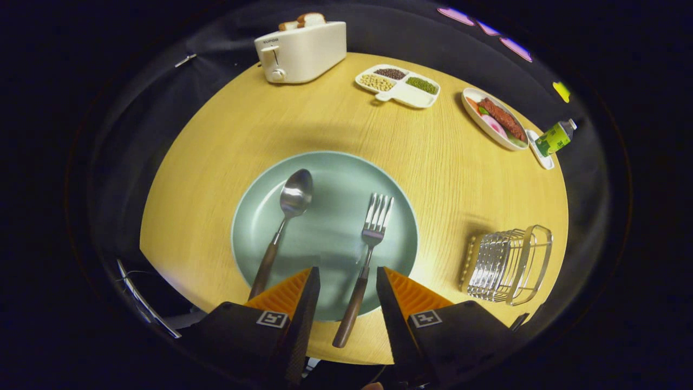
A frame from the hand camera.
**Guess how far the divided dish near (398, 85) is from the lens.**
10.5 inches

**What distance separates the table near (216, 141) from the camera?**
9.5 inches

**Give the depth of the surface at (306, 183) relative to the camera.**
7.9 inches

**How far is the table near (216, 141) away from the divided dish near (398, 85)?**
14.5 inches

